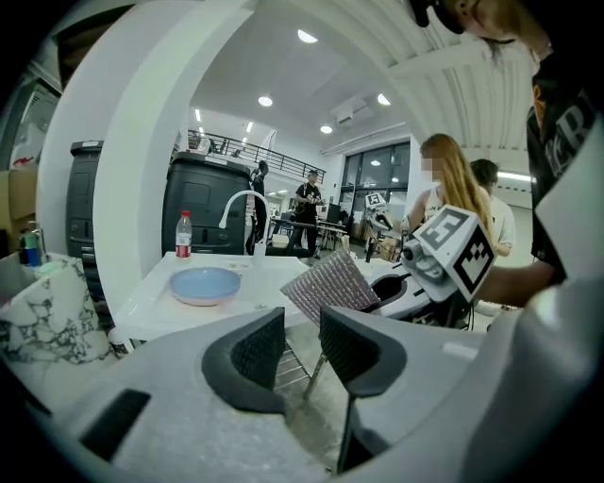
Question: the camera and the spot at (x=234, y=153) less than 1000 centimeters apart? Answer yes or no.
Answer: Yes

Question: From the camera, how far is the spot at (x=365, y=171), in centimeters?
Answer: It's roughly 635.2 centimeters from the lens.

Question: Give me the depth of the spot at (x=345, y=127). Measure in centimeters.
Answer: About 555.8 centimeters from the camera.

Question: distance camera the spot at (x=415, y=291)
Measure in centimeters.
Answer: 12.7 centimeters from the camera.

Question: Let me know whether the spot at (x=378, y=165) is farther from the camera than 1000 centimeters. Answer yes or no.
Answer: No

